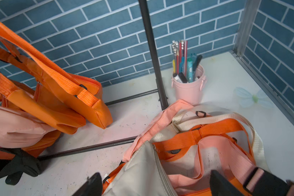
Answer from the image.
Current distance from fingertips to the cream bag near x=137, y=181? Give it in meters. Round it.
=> 0.14
